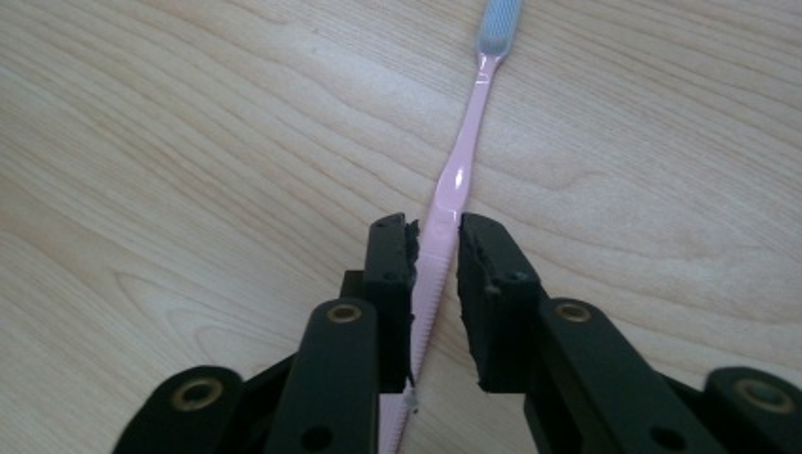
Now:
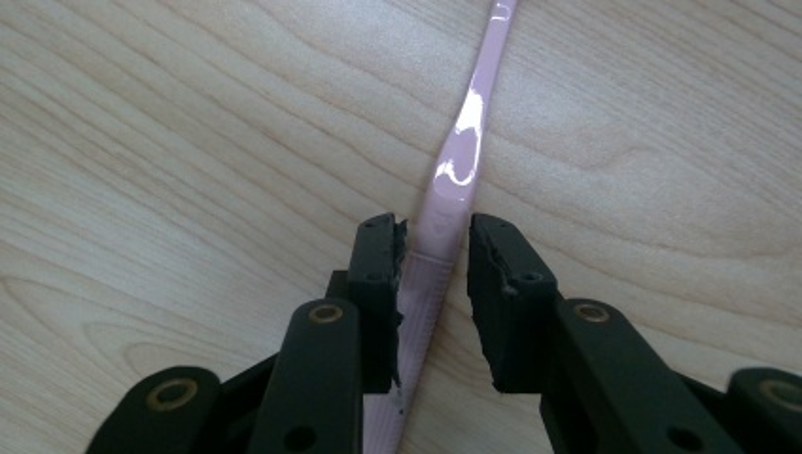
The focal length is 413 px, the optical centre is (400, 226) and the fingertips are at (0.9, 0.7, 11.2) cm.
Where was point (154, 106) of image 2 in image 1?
[236, 148]
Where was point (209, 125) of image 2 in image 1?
[273, 161]
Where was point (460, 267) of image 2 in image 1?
[453, 266]
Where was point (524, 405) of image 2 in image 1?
[510, 405]
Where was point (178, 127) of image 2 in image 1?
[252, 163]
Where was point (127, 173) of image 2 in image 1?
[213, 195]
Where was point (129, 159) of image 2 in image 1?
[215, 186]
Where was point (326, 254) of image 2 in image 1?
[353, 255]
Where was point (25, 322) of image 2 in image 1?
[127, 308]
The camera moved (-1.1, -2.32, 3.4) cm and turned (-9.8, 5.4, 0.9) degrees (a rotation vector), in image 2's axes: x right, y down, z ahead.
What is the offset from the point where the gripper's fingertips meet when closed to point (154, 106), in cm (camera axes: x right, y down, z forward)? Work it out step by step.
Match in image 1: (236, 148)
Lens distortion: small
Corrected for the turn = (236, 148) rotated by (9.8, -5.4, -0.9) degrees = (177, 69)
Disparity in y = 69 − 106 = -37 px
Pixels from centre = 69 − 226 = -157 px
Depth = (focal length × move down − pixels from centre × move ahead) ÷ disparity = (413 × (-2.32) − (-157) × 3.4) ÷ (-37) = (-958.16 − (-533.8)) ÷ (-37) = -424.36 ÷ (-37) = 11.5 cm
Right of the camera = (x − centre x) × depth ÷ focal length = (154 − 400) × 11.5 ÷ 413 = -6.8 cm
Down from the camera = (y − centre y) × depth ÷ focal length = (106 − 226) × 11.5 ÷ 413 = -3.3 cm
From the fingertips = (right, down, depth) − fingertips = (-6.8, -3.3, 11.5) − (0.9, 0.7, 11.2) = (-7.7, -4.0, 0.3) cm
Would closing now pinch that exact spot? no
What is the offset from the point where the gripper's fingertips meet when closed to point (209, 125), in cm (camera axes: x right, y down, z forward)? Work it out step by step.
Match in image 1: (273, 161)
Lens distortion: small
Corrected for the turn = (273, 161) rotated by (9.8, -5.4, -0.9) degrees = (221, 85)
Disparity in y = 85 − 125 = -40 px
Pixels from centre = 85 − 226 = -141 px
Depth = (focal length × move down − pixels from centre × move ahead) ÷ disparity = (413 × (-2.32) − (-141) × 3.4) ÷ (-40) = (-958.16 − (-479.4)) ÷ (-40) = -478.76 ÷ (-40) = 12.0 cm
Right of the camera = (x − centre x) × depth ÷ focal length = (209 − 400) × 12.0 ÷ 413 = -5.5 cm
Down from the camera = (y − centre y) × depth ÷ focal length = (125 − 226) × 12.0 ÷ 413 = -2.9 cm
From the fingertips = (right, down, depth) − fingertips = (-5.5, -2.9, 12.0) − (0.9, 0.7, 11.2) = (-6.4, -3.6, 0.8) cm
Would closing now pinch that exact spot? no
